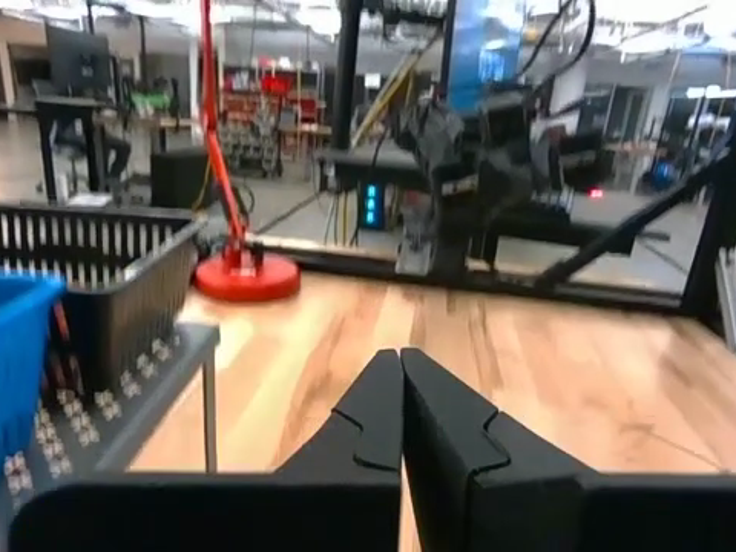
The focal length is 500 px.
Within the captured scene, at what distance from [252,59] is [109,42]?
1.44 metres

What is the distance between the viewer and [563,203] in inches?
41.10

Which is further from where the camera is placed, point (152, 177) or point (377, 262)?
point (152, 177)

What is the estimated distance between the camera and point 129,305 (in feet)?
0.64

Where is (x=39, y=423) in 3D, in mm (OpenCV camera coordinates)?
(-119, 53, 174)

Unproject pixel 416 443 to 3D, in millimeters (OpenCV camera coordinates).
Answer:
(8, 28, 84)

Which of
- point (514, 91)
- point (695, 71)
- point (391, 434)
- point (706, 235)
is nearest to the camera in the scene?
point (391, 434)

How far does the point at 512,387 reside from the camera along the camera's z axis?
0.50 metres

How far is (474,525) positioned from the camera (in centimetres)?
6.0

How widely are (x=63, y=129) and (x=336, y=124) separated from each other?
13.316 ft

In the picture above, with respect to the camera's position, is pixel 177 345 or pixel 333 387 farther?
pixel 333 387

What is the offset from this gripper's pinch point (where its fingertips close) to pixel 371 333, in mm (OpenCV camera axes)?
(-3, 49, 485)

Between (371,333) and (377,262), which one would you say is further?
(377,262)

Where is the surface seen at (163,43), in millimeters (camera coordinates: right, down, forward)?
(-1845, -2091, 4413)

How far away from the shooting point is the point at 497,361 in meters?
0.55

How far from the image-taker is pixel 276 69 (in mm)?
5093

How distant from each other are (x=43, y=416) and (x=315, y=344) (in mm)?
382

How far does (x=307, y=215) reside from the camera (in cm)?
479.2

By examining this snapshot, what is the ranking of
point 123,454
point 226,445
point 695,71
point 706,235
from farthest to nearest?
point 695,71, point 706,235, point 226,445, point 123,454

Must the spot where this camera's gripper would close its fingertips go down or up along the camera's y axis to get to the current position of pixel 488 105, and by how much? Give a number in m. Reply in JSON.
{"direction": "up", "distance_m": 0.211}

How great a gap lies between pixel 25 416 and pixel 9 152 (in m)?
5.75

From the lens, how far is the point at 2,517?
0.13 meters

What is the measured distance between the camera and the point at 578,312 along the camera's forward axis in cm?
72.0

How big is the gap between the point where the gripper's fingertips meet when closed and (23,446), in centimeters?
13.8

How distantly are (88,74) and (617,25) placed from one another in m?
4.54

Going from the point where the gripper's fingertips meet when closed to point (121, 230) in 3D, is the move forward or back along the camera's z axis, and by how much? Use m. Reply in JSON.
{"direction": "forward", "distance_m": 0.157}

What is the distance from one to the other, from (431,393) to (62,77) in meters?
4.85
